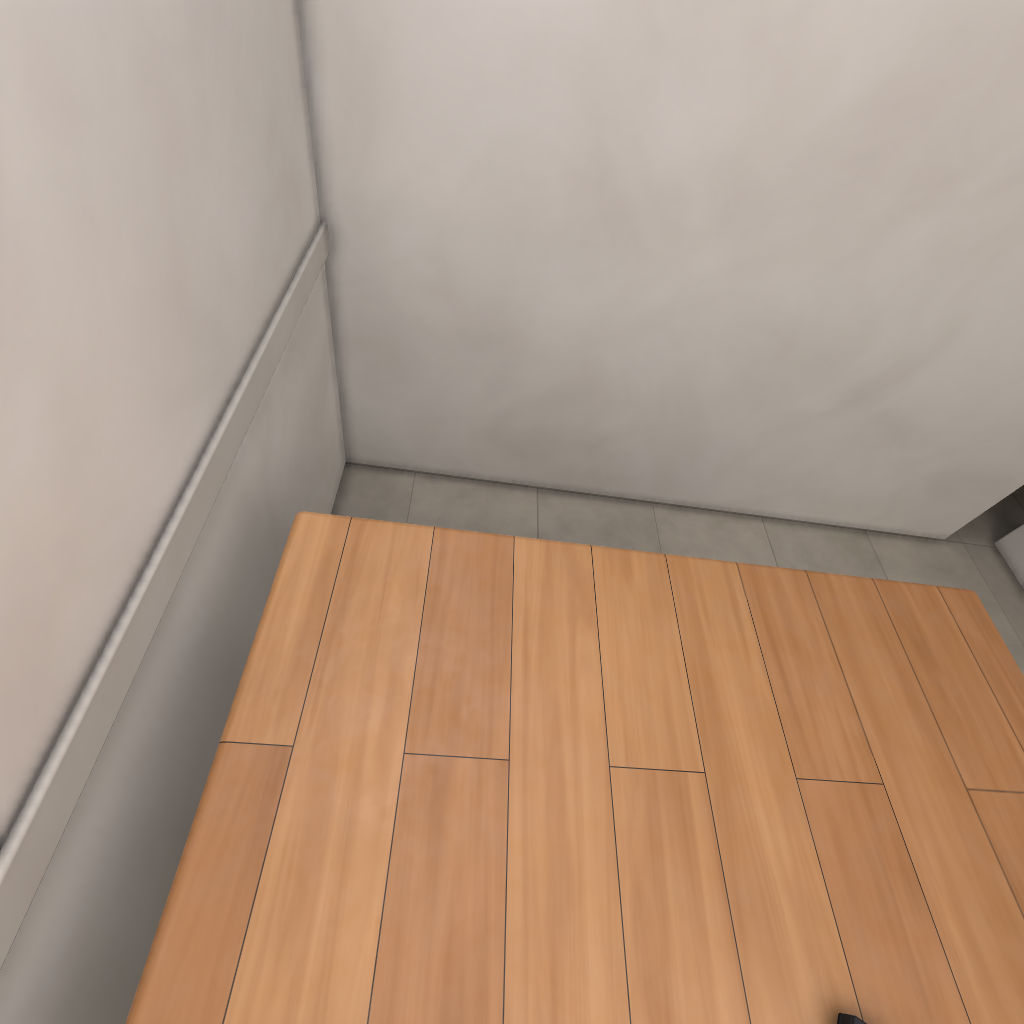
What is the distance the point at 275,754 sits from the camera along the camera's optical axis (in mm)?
578

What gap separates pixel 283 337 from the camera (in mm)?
974

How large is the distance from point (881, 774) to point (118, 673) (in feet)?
3.01

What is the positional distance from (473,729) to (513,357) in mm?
1045

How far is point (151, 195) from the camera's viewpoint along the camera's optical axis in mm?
560

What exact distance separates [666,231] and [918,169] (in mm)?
484

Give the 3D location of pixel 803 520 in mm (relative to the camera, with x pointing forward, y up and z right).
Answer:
(1975, -31, 1076)

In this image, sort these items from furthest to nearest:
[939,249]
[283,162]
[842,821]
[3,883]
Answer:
1. [939,249]
2. [283,162]
3. [842,821]
4. [3,883]

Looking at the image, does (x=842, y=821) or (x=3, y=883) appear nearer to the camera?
(x=3, y=883)

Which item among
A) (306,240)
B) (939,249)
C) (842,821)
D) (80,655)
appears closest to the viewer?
(80,655)

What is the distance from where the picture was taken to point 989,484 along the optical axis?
179.5cm

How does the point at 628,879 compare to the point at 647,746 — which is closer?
the point at 628,879

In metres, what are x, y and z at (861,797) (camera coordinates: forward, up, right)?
(0.661, -0.353, 0.432)

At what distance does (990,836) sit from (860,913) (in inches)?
8.89

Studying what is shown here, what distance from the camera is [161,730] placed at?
0.73 m

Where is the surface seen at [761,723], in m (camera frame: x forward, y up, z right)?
(0.696, -0.275, 0.325)

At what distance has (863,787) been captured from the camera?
0.67 m

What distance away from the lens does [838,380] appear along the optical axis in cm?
146.8

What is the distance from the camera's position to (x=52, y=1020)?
0.56m

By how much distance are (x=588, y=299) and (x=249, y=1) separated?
31.69 inches

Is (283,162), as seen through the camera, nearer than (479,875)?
No

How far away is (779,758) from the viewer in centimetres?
67.2

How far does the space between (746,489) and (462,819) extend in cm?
158.7
